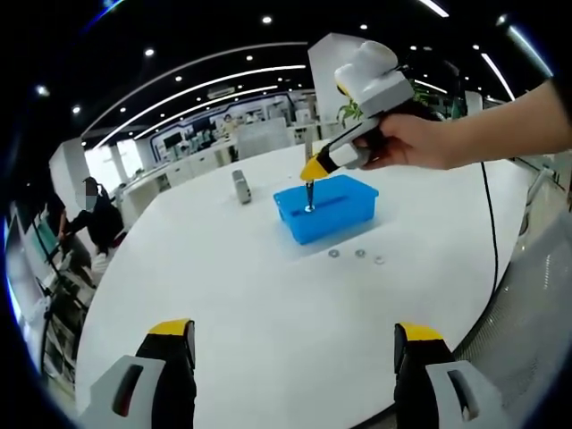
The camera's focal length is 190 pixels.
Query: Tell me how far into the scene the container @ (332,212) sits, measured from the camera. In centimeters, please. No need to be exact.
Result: The camera is 30cm from the container @ (332,212).
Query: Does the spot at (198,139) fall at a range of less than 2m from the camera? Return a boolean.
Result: false
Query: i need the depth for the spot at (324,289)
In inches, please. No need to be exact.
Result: I'd estimate 9in.
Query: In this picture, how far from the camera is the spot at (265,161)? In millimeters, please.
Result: 853mm from the camera.
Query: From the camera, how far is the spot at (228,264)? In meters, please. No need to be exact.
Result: Approximately 0.31m.
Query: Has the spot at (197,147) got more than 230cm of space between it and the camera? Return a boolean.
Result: true
